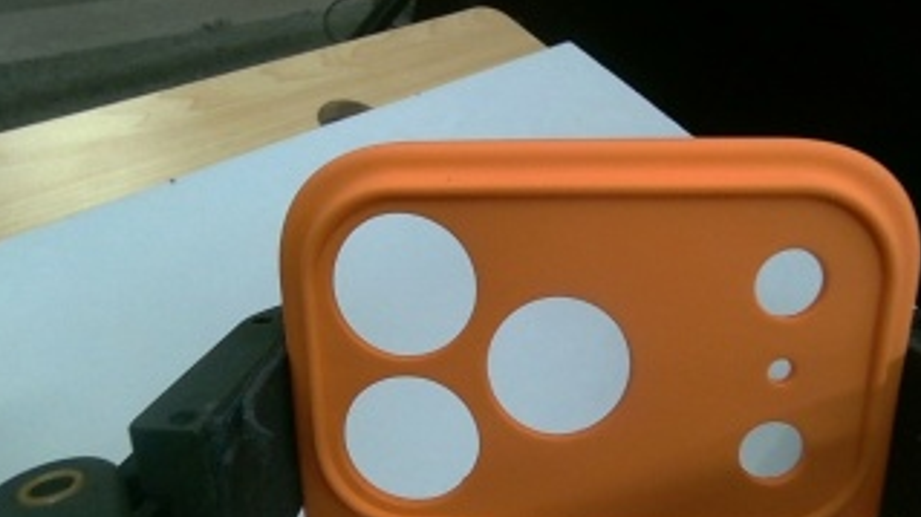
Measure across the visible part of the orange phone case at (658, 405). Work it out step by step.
Actual span ≈ 7.7 cm
Edges: (295, 405), (893, 405)
Span in pixels = 893 - 295 = 598 px
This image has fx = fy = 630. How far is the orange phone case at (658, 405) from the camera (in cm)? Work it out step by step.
Depth = focal length * actual span / span in pixels = 630 * 7.7 / 598 = 8.1 cm
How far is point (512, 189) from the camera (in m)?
0.072
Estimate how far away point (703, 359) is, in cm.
7.7
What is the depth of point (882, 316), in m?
0.075
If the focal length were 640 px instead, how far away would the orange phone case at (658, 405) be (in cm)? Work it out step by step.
Depth = focal length * actual span / span in pixels = 640 * 7.7 / 598 = 8.2 cm
